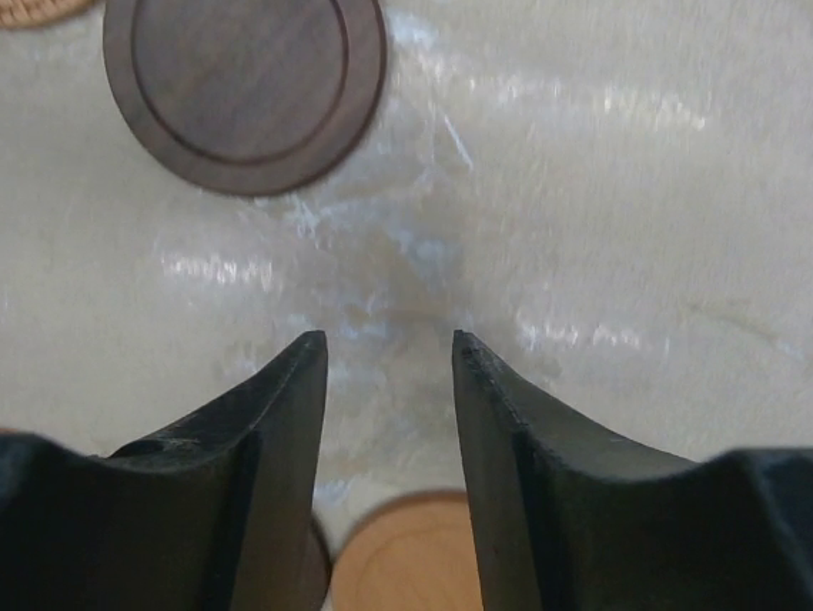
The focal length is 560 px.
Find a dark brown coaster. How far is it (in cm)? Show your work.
Pixel: (244, 33)
Edge pixels: (106, 60), (384, 60)
Apparent size = 384 − 106 = 278 px
Actual size ≈ 9.1 cm
Distance from the camera = focal length × actual size ÷ apparent size = 560 × 9.1 ÷ 278 = 18.3 cm
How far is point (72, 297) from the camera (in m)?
0.204
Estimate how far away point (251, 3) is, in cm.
17.5
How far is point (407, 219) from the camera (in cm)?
19.0
